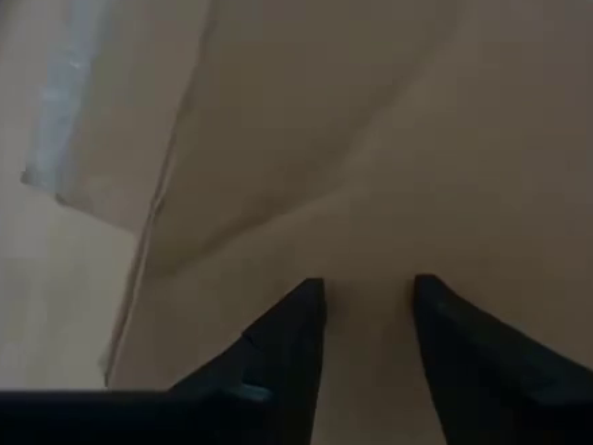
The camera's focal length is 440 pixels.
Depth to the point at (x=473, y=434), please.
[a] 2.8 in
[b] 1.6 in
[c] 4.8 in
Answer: [a] 2.8 in
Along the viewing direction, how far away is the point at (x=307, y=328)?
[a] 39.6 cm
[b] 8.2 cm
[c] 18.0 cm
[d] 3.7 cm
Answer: [b] 8.2 cm
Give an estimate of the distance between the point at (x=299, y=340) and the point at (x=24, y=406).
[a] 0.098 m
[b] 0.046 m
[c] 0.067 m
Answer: [b] 0.046 m
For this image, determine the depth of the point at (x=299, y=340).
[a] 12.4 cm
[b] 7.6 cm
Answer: [b] 7.6 cm
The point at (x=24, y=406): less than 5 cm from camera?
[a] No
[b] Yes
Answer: [b] Yes
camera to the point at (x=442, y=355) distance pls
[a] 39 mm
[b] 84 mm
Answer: [b] 84 mm
